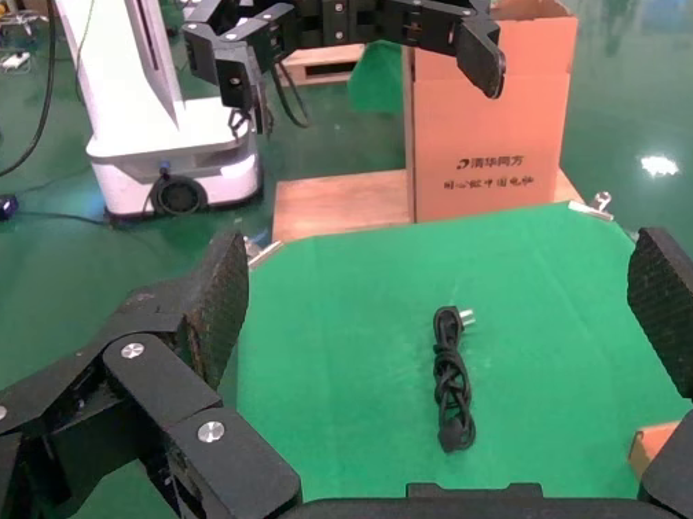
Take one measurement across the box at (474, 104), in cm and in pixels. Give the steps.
Physical size ~ 39.9 cm
Endpoints: (412, 103), (566, 106)
Apparent size = sqrt((566 - 412)**2 + (106 - 103)**2) = 154 px
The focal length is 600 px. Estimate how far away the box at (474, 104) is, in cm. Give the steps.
Depth = focal length * physical size / apparent size = 600 * 39.9 / 154 = 155.5 cm
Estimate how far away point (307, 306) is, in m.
0.829
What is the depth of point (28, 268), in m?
2.104
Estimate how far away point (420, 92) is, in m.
1.516
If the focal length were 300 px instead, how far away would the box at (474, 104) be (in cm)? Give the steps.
Depth = focal length * physical size / apparent size = 300 * 39.9 / 154 = 77.7 cm
